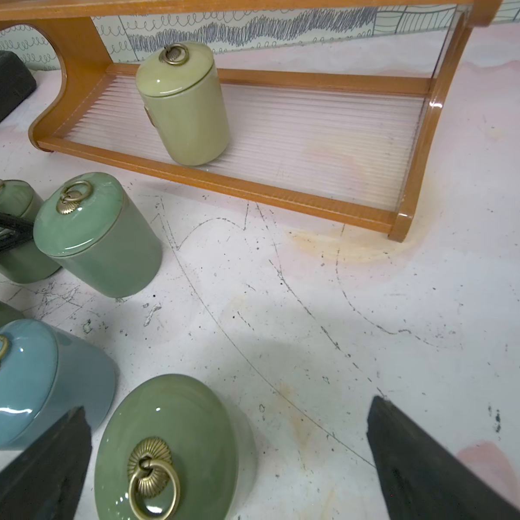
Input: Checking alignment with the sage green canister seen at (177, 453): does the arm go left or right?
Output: Left
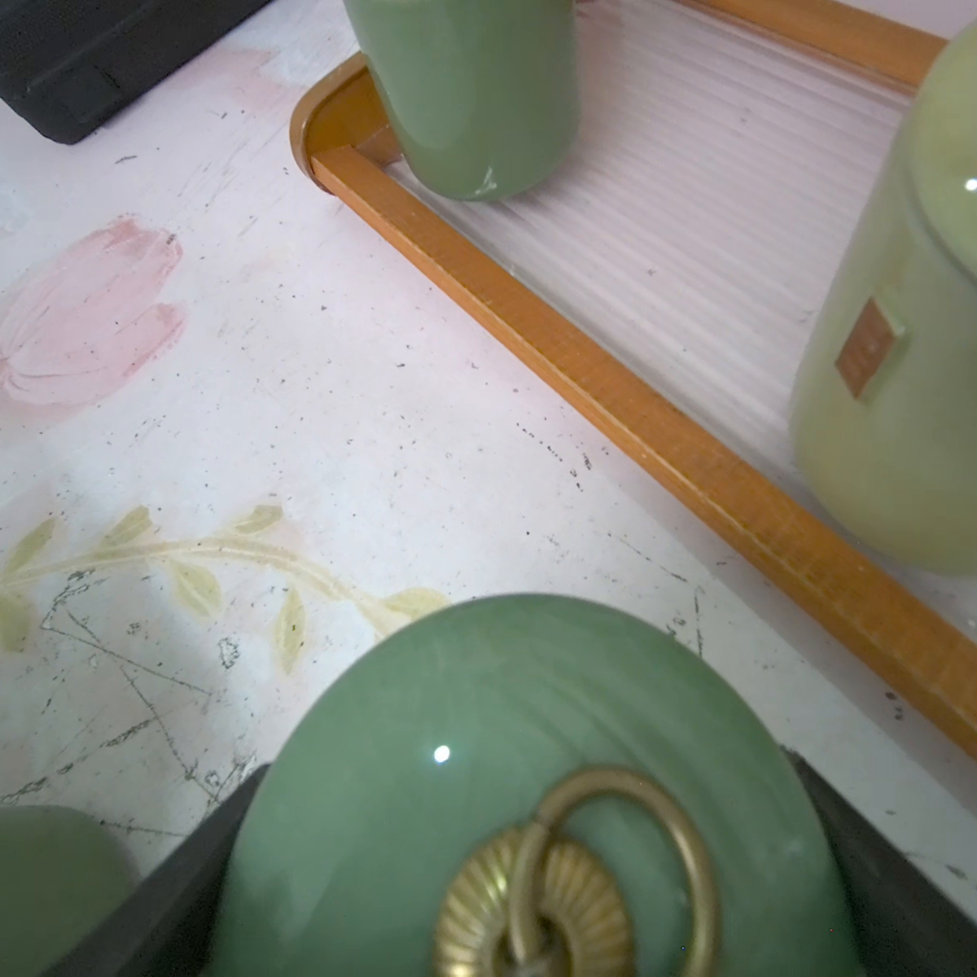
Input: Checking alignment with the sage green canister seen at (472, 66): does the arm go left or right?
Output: Left
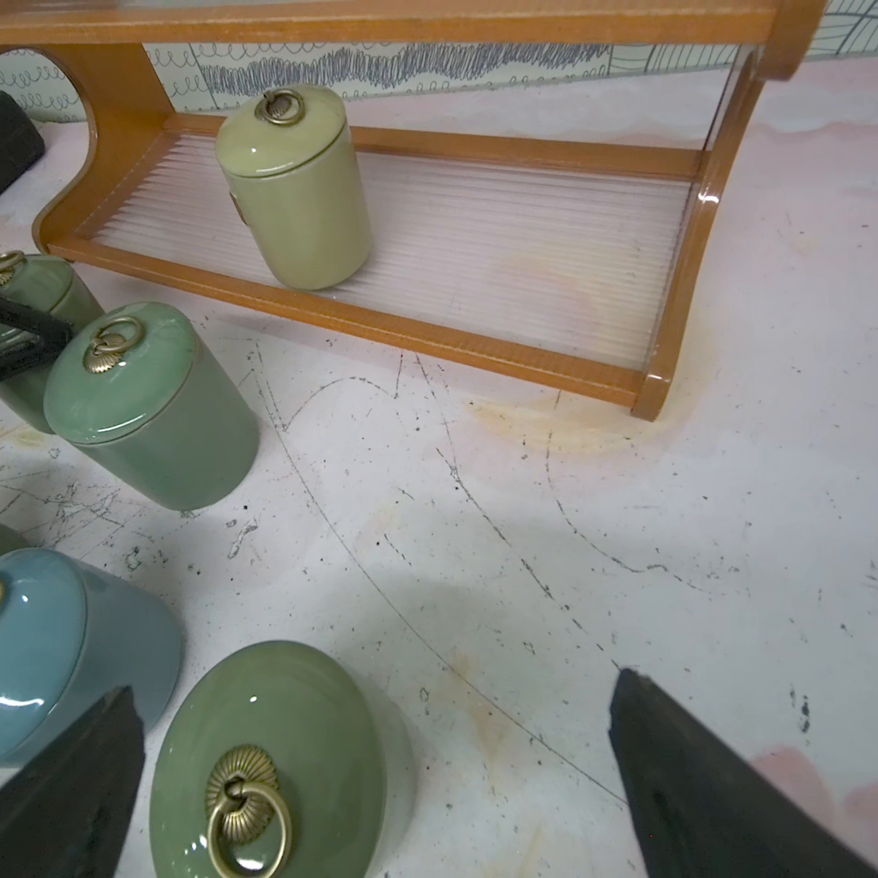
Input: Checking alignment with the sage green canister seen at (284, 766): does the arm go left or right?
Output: Left
